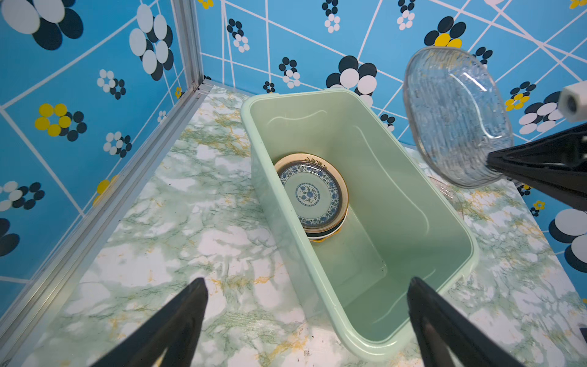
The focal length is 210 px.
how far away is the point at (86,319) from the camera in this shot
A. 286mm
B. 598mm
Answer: A.
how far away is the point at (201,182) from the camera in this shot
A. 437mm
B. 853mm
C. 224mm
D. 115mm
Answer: A.
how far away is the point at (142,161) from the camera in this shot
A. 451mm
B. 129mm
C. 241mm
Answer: A.
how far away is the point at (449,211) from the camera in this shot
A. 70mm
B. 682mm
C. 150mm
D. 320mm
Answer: D.
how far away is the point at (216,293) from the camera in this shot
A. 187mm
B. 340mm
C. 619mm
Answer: B.
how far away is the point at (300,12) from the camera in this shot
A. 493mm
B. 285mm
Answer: A.
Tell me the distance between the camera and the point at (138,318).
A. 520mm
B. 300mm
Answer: B.
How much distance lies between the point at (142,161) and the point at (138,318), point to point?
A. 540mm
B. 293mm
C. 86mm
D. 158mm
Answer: B.
